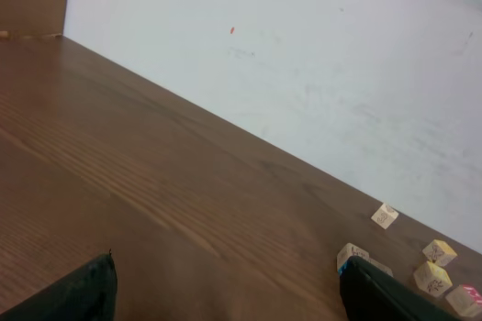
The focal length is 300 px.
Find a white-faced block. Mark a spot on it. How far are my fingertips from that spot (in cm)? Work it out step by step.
Where the fingertips would meet: pixel (226, 271), depth ≈ 9.5 cm
White-faced block: pixel (432, 280), depth ≈ 41.1 cm
Ahead = object depth - fingertip depth = 41.1 - 9.5 = 31.6 cm
Right of the fingertips ≈ 28.4 cm
Down from the fingertips ≈ 12.6 cm
Total distance = √(ahead² + right² + down²) = √(31.6² + 28.4² + 12.6²) = 44.3 cm
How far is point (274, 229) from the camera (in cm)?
40.1
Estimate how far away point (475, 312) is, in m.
0.41
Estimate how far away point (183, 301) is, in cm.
26.8
